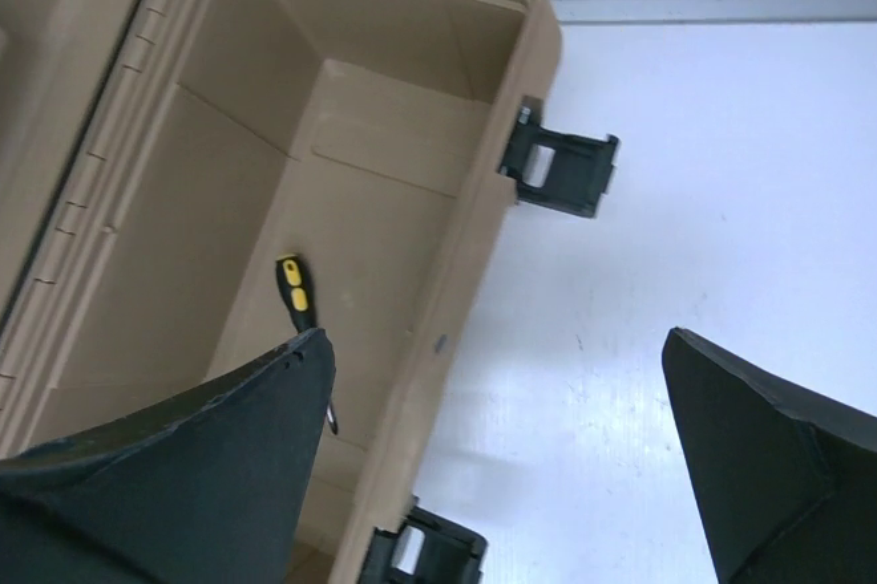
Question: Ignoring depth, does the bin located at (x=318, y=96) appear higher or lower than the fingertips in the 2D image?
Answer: The bin located at (x=318, y=96) is higher in the 2D image.

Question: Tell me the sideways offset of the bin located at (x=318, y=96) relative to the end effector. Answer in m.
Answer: Something like 0.168 metres to the left.

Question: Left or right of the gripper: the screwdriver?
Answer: Confirmed: left.

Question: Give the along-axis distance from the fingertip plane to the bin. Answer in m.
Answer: Still 0.370 metres.

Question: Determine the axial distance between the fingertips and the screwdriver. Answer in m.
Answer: Approx. 0.220 metres.

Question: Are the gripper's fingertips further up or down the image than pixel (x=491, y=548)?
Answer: In the image, the gripper's fingertips appear further up.

